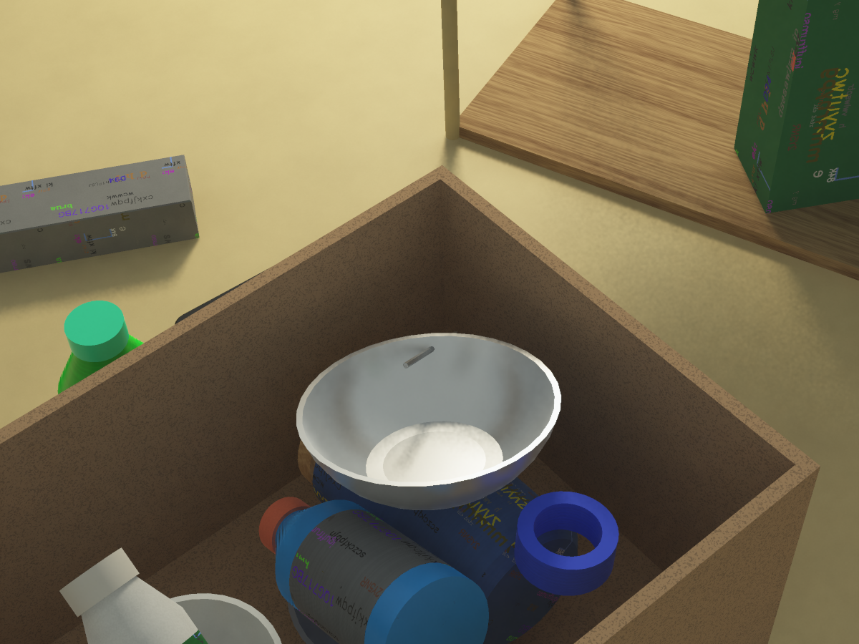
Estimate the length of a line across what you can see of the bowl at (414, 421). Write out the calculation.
Actual size: about 12.4 cm
Edge pixels: (296, 421), (555, 421)
Size in pixels = 555 - 296 = 259 px
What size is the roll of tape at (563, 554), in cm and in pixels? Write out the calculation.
Actual size: about 5.0 cm
Edge pixels: (558, 594), (573, 492)
Size in pixels = sqrt((573 - 558)^2 + (594 - 492)^2) = 103 px
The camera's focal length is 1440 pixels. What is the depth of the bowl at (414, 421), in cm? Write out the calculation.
Depth = focal length * actual size / size in pixels = 1440 * 12.4 / 259 = 68.9 cm
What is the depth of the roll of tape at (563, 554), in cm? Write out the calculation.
Depth = focal length * actual size / size in pixels = 1440 * 5.0 / 103 = 69.9 cm
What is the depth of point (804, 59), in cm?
86.3
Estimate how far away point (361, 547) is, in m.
0.663
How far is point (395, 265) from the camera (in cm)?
78.2
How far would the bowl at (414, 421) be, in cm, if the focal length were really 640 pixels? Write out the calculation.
Depth = focal length * actual size / size in pixels = 640 * 12.4 / 259 = 30.6 cm
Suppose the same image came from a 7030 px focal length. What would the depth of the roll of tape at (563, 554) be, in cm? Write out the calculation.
Depth = focal length * actual size / size in pixels = 7030 * 5.0 / 103 = 341.3 cm
